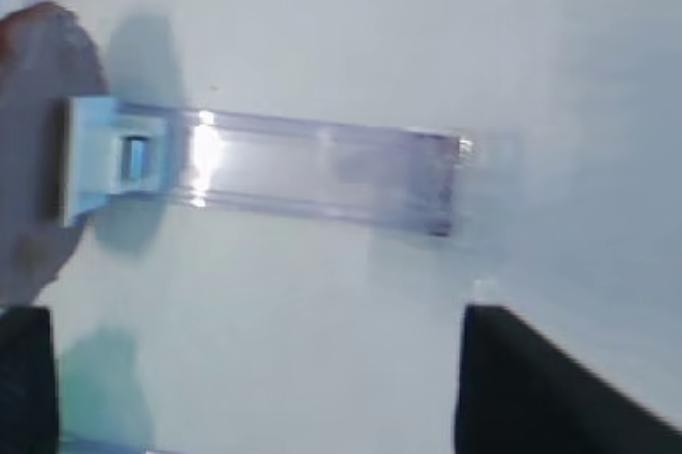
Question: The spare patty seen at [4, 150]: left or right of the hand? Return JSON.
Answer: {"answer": "left"}

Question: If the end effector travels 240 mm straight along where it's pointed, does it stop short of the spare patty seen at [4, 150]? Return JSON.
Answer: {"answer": false}

